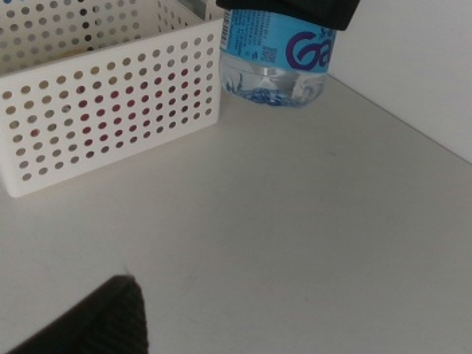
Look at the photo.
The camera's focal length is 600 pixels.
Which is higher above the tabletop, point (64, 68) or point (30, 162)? Point (64, 68).
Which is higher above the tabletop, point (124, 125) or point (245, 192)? Point (124, 125).
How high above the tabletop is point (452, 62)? Approximately 121 mm.
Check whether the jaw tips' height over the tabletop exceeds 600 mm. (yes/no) No.
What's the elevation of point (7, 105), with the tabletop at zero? Approximately 125 mm.
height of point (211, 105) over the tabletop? Approximately 42 mm.
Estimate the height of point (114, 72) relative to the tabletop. Approximately 127 mm.
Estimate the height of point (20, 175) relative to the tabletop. Approximately 45 mm.
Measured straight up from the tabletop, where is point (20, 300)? Approximately 0 mm.
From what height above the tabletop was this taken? Approximately 414 mm.
